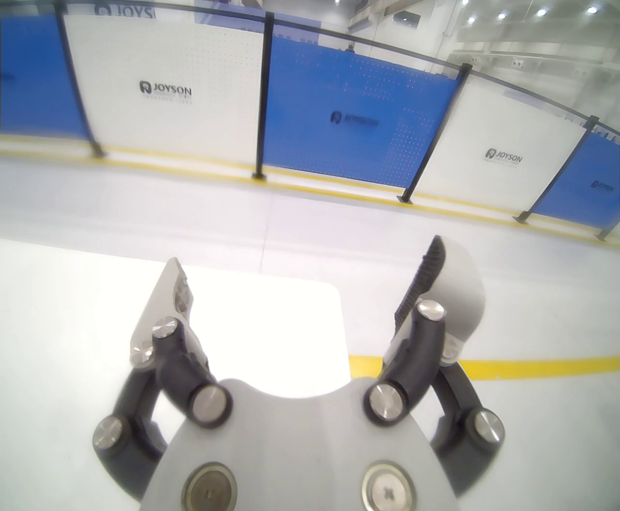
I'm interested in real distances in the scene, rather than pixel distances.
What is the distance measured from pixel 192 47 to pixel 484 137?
7.893ft

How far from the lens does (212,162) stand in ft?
6.78

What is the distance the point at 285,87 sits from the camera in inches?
66.52

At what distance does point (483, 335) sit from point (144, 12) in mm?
2906

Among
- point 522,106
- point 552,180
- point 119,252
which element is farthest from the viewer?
point 552,180

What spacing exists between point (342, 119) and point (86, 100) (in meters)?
2.06

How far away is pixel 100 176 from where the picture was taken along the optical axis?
5.682ft

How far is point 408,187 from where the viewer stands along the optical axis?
2213 mm

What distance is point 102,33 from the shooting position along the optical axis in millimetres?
1447

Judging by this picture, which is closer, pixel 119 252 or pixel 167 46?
pixel 119 252

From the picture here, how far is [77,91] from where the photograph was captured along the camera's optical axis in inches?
65.88

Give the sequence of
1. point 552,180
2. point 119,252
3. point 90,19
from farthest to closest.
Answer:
point 552,180 → point 90,19 → point 119,252

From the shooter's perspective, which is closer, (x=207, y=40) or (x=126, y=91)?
(x=207, y=40)

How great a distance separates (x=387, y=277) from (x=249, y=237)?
89.8cm

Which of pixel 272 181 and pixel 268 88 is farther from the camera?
pixel 272 181

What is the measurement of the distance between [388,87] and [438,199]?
1.19 meters

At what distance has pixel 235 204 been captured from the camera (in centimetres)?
171.9

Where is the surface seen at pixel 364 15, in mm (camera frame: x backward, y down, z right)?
(-1477, -1577, 405)

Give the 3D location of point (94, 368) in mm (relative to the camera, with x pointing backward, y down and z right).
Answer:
(-307, 169, -294)

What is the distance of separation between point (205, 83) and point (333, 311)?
6.504 feet

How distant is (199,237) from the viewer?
1.43 meters

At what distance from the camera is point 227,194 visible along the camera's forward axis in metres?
1.80

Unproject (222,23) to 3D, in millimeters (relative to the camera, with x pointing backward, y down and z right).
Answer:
(-1458, -1491, -548)
